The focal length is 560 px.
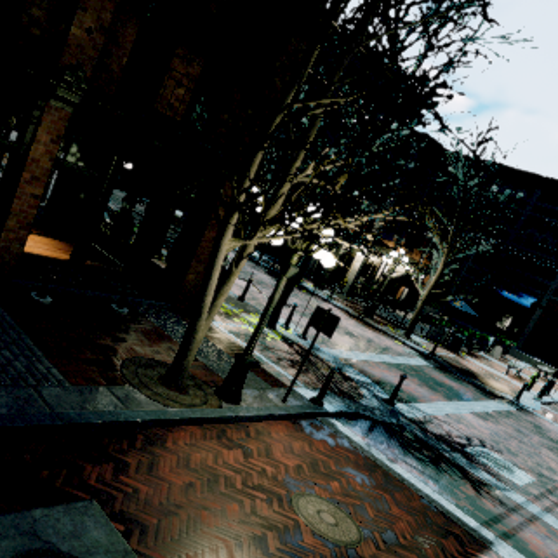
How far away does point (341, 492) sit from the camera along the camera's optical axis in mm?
8741

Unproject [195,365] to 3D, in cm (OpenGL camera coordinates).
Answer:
(-168, -174, -1072)

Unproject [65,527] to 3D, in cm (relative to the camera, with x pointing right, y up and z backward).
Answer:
(-207, -242, -502)

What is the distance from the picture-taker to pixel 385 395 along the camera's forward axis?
1561cm

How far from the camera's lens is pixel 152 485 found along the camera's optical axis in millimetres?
6410

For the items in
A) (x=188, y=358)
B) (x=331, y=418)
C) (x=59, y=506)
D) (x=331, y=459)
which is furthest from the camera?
(x=331, y=418)

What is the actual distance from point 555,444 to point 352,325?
27.6 feet

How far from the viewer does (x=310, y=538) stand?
7.07 m

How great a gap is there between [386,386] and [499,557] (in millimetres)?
7690

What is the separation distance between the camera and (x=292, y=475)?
8.50 metres

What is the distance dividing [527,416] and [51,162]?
778 inches

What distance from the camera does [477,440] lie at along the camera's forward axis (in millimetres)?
15652

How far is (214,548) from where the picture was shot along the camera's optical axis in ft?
19.4

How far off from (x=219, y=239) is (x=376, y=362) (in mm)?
12296

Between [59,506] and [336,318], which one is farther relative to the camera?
[336,318]

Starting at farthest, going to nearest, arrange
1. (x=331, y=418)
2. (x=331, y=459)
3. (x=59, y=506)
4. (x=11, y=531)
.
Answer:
(x=331, y=418) > (x=331, y=459) > (x=59, y=506) > (x=11, y=531)

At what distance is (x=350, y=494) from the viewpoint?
8837 millimetres

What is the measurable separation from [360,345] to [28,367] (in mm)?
15590

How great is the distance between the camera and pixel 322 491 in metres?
8.48

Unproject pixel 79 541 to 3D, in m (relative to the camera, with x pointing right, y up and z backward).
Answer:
(-1.90, -2.51, -4.95)

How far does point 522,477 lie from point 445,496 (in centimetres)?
449

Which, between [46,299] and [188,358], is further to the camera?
[46,299]

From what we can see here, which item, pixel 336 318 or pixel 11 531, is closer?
pixel 11 531
